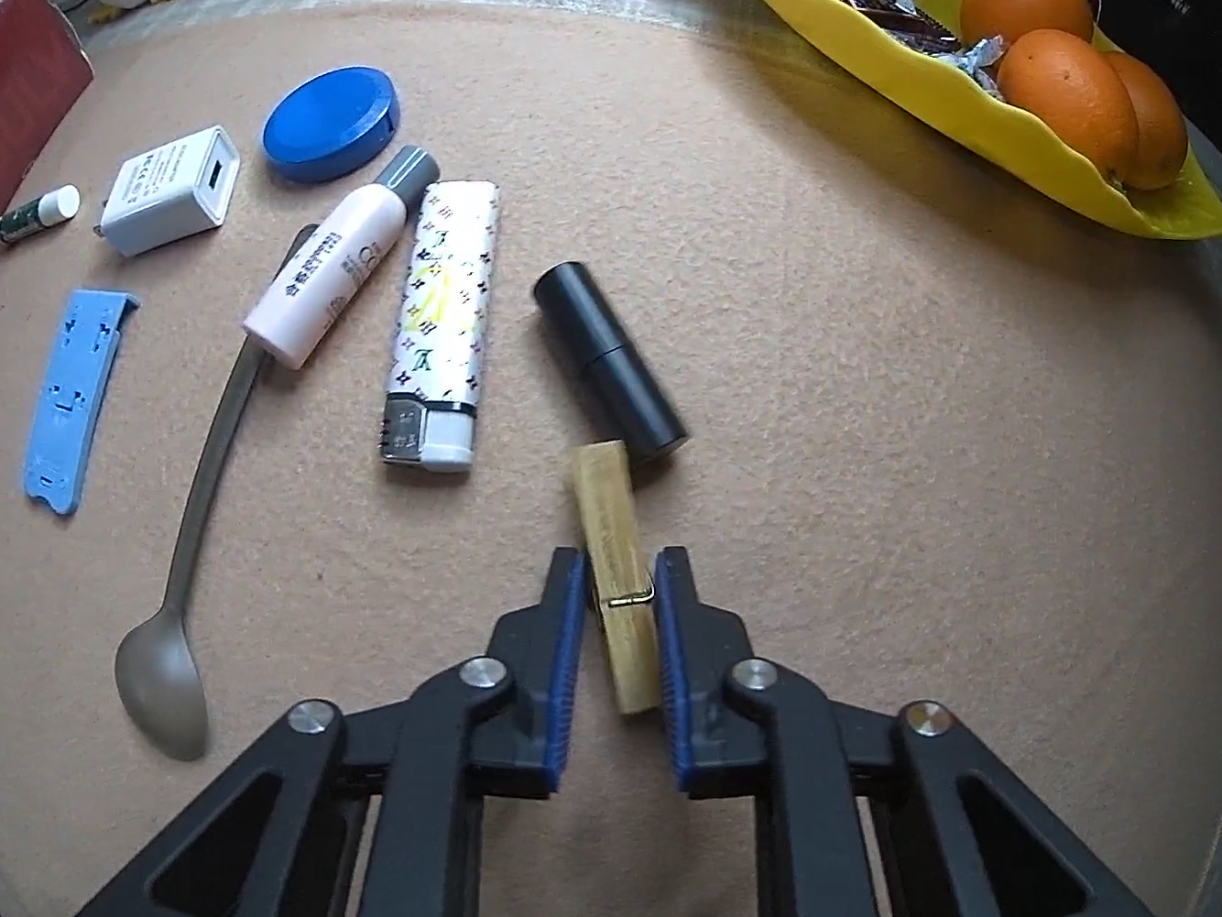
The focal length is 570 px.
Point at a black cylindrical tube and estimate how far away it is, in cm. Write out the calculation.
Position in the image: (611, 361)
Endpoints: (550, 270), (664, 456)
Size in the image = √((664 − 550)² + (456 − 270)²) = 218 px
Actual size ≈ 5.4 cm
Distance from the camera = focal length × actual size ÷ size in the image = 570 × 5.4 ÷ 218 = 14.1 cm
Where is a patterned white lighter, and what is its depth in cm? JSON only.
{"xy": [440, 324], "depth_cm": 13.6}
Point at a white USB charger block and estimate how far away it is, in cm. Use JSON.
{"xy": [171, 191], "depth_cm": 13.2}
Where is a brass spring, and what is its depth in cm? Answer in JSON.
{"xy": [629, 600], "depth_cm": 12.1}
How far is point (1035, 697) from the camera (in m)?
0.124
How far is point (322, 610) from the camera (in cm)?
12.3
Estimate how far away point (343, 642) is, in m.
0.121
